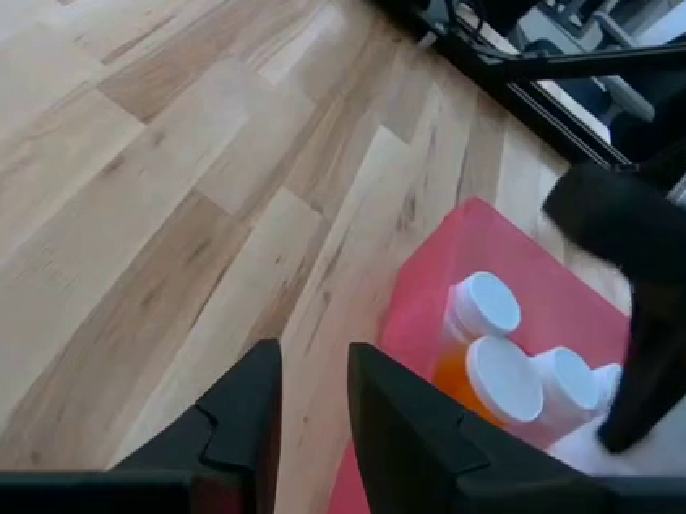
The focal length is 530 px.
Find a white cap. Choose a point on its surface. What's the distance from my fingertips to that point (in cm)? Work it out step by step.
Where the fingertips would meet: at (321, 370), depth: about 11.0 cm
White cap: at (501, 376), depth: about 25.7 cm
Ahead = object depth - fingertip depth = 25.7 - 11.0 = 14.7 cm
Right of the fingertips: about 10.2 cm
Down from the fingertips: about 2.9 cm
Distance = sqrt(ahead^2 + right^2 + down^2) = sqrt(14.7^2 + 10.2^2 + 2.9^2) = 18.1 cm
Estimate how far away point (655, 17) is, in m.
3.027
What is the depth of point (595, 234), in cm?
18.0
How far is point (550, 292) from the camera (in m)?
0.359
